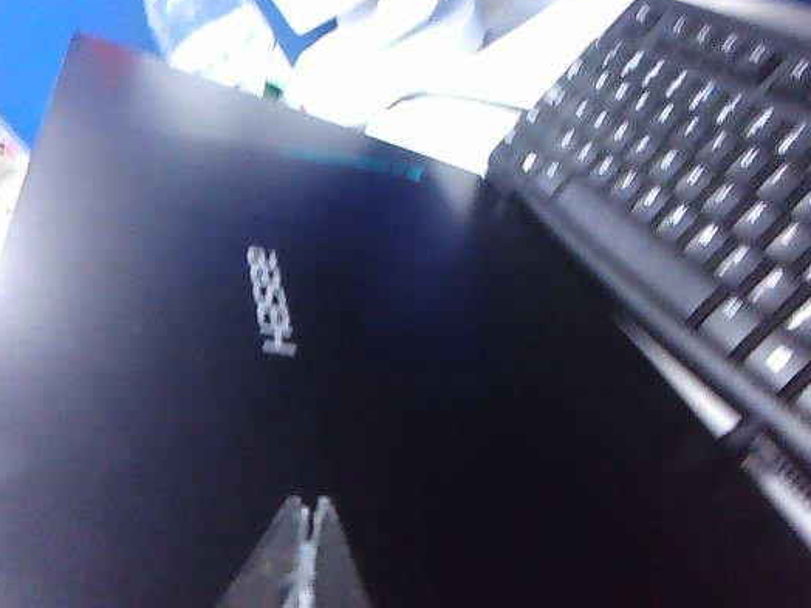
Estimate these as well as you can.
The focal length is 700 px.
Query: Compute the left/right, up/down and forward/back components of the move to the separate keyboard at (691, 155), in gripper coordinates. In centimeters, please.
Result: 15.6 cm right, 6.3 cm down, 24.9 cm forward
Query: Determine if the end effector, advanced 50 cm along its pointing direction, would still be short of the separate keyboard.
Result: no
